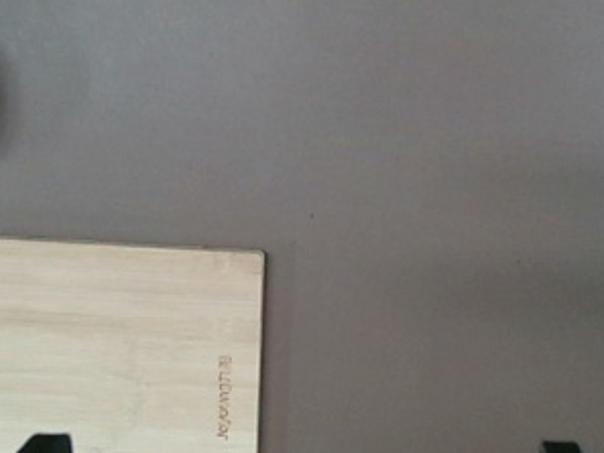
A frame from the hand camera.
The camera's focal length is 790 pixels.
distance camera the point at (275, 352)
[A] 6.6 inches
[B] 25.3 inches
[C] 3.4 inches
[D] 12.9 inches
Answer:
[B]
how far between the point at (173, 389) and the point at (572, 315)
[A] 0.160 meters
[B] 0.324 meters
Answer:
[B]
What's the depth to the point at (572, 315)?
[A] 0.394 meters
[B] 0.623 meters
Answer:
[B]
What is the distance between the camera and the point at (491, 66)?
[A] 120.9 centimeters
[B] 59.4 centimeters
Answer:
[B]
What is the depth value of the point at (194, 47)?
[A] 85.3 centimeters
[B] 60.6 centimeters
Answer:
[B]
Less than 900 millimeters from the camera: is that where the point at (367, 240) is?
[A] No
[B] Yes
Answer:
[B]
